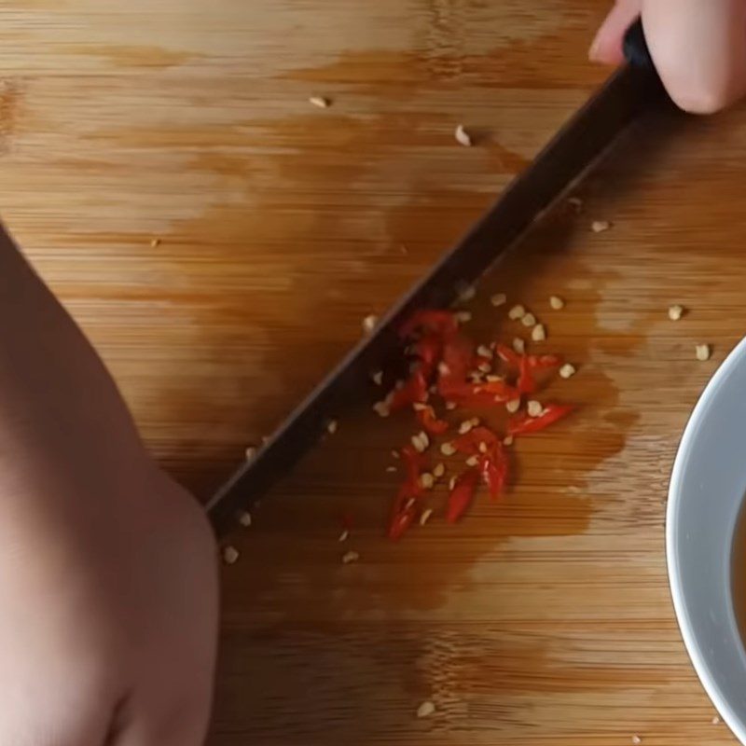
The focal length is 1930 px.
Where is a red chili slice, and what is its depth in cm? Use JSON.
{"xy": [538, 421], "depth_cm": 53.4}
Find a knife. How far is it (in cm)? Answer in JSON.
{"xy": [453, 269], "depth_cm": 53.7}
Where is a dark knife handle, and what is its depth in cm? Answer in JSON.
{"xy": [637, 47], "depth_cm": 52.8}
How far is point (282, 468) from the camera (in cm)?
53.3
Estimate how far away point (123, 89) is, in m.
0.555
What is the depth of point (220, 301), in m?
0.544
